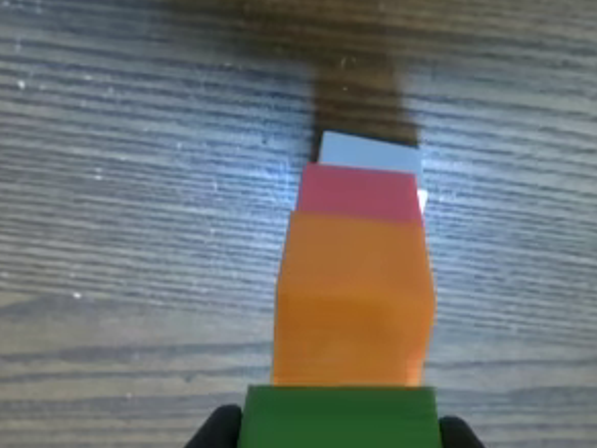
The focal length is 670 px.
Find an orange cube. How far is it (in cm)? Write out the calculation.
Position in the image: (354, 287)
Opposite edges: (276, 297), (433, 306)
Apparent size = √((433 − 276)² + (306 − 297)²) = 157 px
True size ≈ 2.6 cm
Depth = focal length × true size ÷ apparent size = 670 × 2.6 ÷ 157 = 11.1 cm
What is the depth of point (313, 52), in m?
0.164
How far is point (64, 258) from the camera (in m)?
0.195
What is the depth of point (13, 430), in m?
0.231
